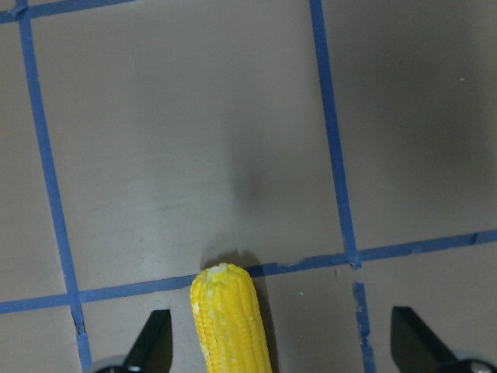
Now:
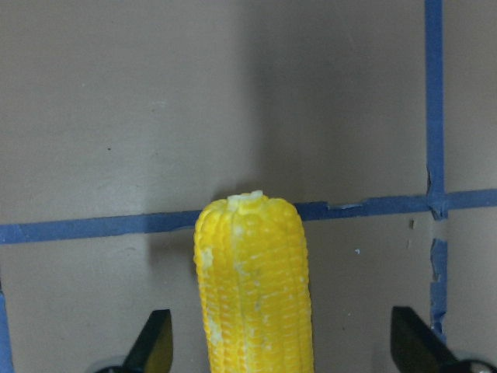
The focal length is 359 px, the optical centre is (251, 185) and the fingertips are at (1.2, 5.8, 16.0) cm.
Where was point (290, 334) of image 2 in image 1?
[247, 351]
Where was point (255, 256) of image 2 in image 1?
[220, 307]
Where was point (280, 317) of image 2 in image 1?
[239, 341]
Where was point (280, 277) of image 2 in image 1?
[236, 318]
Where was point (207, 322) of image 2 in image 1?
[201, 345]
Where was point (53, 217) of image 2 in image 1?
[112, 284]
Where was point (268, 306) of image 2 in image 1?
[231, 335]
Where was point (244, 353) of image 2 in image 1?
[220, 363]
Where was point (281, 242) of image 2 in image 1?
[235, 298]
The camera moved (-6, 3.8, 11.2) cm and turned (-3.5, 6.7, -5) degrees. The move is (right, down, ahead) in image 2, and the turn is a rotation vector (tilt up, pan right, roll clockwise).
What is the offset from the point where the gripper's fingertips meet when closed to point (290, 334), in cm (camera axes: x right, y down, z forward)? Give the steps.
Same point in image 1: (247, 351)
Lens distortion: small
Without the rotation = (247, 351) rotated by (3.5, -6.7, 5) degrees = (192, 324)
Shift in x = 192 - 290 = -98 px
Pixels from centre = 192 - 251 = -59 px
Depth = (focal length × move right - pixels from centre × move ahead) / shift = (359 × (-6) - (-59) × 11.2) / (-98) = (-2154 - (-660.8)) / (-98) = -1493.2 / (-98) = 15.2 cm
Right of the camera = (x - centre x) × depth / focal length = (290 - 251) × 15.2 / 359 = 1.7 cm
Down from the camera = (y - centre y) × depth / focal length = (334 - 185) × 15.2 / 359 = 6.3 cm
Offset = (right, down, depth) - fingertips = (1.7, 6.3, 15.2) - (1.2, 5.8, 16.0) = (0.5, 0.5, -0.8) cm
Would the fingertips close on that exact spot? yes
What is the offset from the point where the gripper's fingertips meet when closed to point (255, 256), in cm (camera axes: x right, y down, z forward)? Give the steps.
Same point in image 1: (220, 307)
Lens distortion: small
Without the rotation = (220, 307) rotated by (3.5, -6.7, 5) degrees = (168, 280)
Shift in x = 168 - 255 = -87 px
Pixels from centre = 168 - 251 = -83 px
Depth = (focal length × move right - pixels from centre × move ahead) / shift = (359 × (-6) - (-83) × 11.2) / (-87) = (-2154 - (-929.6)) / (-87) = -1224.4 / (-87) = 14.1 cm
Right of the camera = (x - centre x) × depth / focal length = (255 - 251) × 14.1 / 359 = 0.2 cm
Down from the camera = (y - centre y) × depth / focal length = (256 - 185) × 14.1 / 359 = 2.8 cm
Offset = (right, down, depth) - fingertips = (0.2, 2.8, 14.1) - (1.2, 5.8, 16.0) = (-1.0, -3.0, -1.9) cm
Would the fingertips close on that exact spot? no
